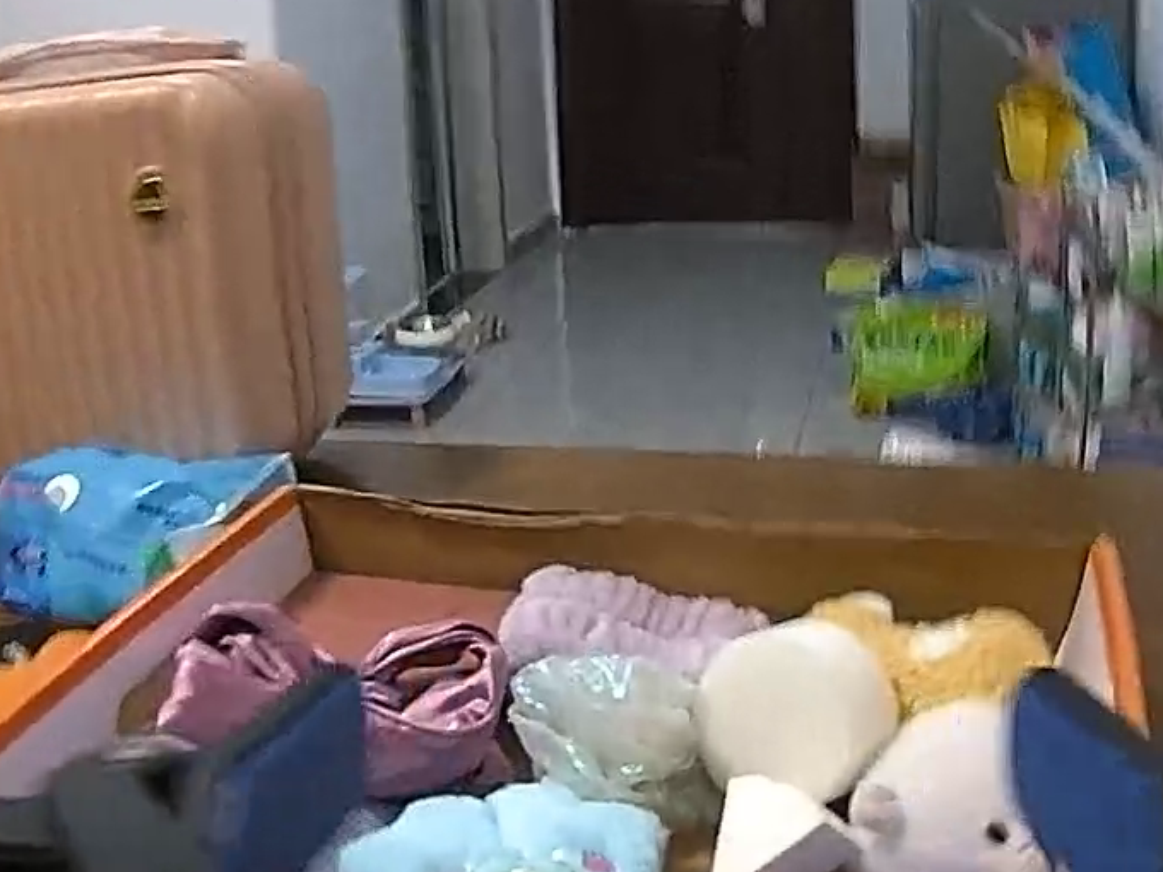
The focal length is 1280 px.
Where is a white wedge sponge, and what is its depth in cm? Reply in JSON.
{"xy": [768, 840], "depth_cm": 34.5}
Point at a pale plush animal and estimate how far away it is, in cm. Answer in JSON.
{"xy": [948, 806], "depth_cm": 34.4}
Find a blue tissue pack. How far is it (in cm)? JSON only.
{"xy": [127, 524], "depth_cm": 52.9}
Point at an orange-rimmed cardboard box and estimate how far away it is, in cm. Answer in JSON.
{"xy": [1110, 621], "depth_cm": 38.8}
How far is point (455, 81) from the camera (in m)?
3.974
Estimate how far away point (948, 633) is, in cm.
40.5
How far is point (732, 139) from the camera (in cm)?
482.6
